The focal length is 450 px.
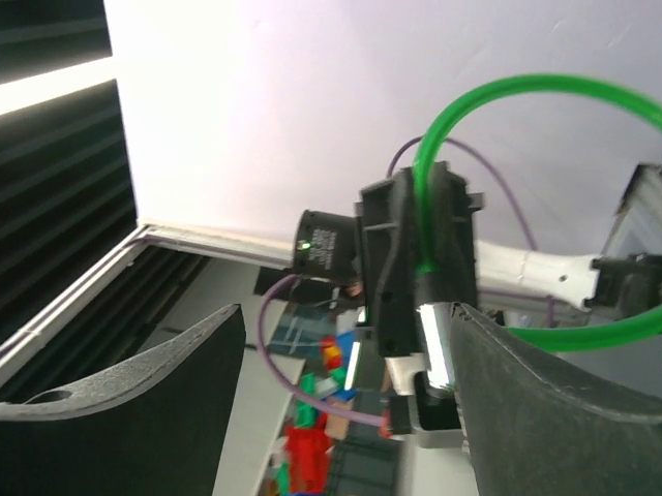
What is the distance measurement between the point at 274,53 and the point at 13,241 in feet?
7.720

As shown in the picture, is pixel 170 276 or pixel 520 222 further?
pixel 170 276

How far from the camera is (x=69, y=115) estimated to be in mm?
2582

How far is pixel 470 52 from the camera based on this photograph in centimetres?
68.6

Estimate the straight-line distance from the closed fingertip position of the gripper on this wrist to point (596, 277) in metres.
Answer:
0.450

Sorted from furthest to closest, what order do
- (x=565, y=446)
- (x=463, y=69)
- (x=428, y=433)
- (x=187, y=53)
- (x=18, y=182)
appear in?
(x=18, y=182)
(x=187, y=53)
(x=463, y=69)
(x=428, y=433)
(x=565, y=446)

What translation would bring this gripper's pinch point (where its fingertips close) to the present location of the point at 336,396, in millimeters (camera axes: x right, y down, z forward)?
(34, 912, 2659)

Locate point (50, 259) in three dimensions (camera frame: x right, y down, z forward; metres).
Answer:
(-1.625, 0.069, 2.660)

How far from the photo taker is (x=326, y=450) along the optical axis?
2.386 m

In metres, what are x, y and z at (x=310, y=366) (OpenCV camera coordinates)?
(-0.139, 0.840, 3.184)

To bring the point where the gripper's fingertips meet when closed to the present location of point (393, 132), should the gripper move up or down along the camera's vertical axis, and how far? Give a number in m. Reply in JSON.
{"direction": "up", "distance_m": 0.223}

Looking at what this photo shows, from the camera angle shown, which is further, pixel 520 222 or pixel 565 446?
pixel 520 222

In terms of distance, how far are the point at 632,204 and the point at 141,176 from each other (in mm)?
938

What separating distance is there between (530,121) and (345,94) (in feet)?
1.015

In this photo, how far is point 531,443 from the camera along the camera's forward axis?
80 mm

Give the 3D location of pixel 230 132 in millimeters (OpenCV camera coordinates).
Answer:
(-188, -217, 855)

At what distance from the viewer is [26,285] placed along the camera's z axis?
251.1 centimetres

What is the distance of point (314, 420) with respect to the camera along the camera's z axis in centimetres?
260.9

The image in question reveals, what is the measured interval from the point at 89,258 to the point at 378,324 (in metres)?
3.075

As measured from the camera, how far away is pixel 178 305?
3653 millimetres

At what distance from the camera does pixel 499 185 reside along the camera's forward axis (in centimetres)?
78.8

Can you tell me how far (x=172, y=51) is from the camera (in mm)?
794

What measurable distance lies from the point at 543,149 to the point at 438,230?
630 millimetres

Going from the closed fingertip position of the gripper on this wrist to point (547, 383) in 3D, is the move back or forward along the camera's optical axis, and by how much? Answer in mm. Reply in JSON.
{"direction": "back", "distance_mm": 71}

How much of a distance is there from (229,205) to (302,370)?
2417 mm

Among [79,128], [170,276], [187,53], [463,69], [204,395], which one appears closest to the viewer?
[204,395]

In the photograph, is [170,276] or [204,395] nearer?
[204,395]
